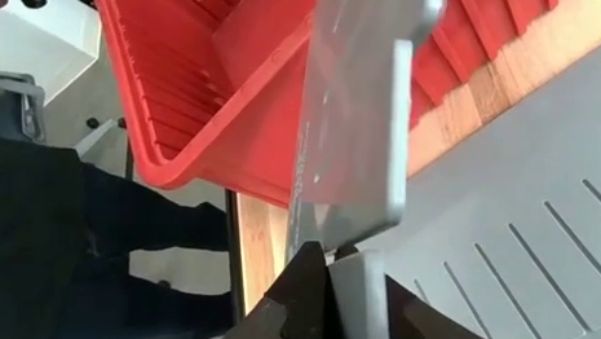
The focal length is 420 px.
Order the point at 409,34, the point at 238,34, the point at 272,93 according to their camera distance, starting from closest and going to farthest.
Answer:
the point at 409,34 < the point at 272,93 < the point at 238,34

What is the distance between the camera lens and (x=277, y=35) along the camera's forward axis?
58.7cm

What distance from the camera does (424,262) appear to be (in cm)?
38.6

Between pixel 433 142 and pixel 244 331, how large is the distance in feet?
1.267

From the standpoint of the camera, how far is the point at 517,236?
346 millimetres

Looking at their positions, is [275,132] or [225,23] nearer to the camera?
[275,132]

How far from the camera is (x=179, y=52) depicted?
0.550m

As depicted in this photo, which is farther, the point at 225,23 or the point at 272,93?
the point at 225,23

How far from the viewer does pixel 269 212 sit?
0.507m

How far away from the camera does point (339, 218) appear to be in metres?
0.088

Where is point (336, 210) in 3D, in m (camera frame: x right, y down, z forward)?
(0.008, 0.009, 0.091)

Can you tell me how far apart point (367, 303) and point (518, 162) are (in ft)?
1.144

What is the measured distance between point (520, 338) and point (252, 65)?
0.460 meters

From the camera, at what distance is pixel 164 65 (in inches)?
19.16

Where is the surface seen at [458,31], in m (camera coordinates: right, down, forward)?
(0.131, -0.115, 0.358)

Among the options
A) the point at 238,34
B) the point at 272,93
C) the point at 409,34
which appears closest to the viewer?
the point at 409,34

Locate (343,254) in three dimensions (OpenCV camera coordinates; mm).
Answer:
(9, 19, 91)

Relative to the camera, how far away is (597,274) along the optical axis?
0.307 m

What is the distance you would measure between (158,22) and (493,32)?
1.351 feet

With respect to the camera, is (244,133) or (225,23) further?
(225,23)

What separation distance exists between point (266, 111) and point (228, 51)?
36.0cm

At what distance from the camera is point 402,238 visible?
0.406 m

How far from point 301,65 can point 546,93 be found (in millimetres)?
223
